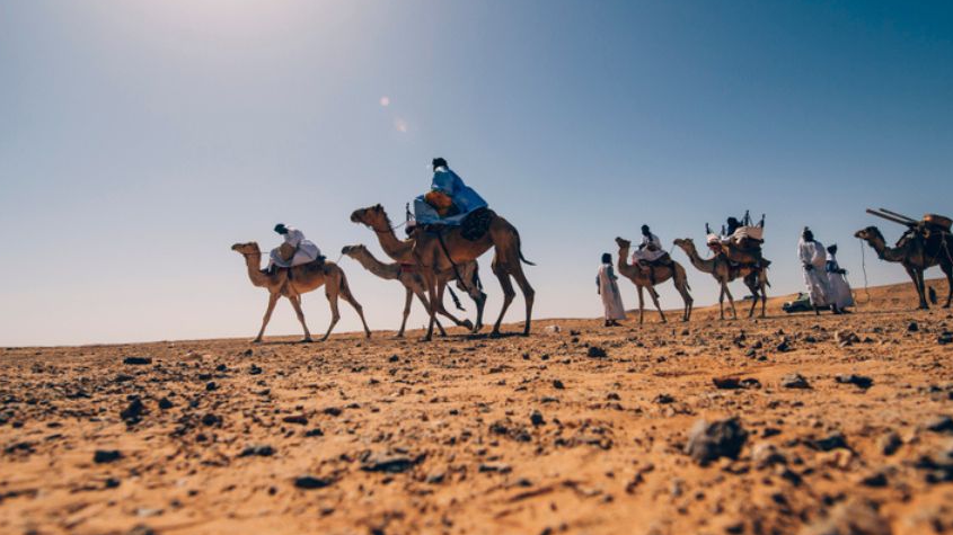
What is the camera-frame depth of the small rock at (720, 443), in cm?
272.5
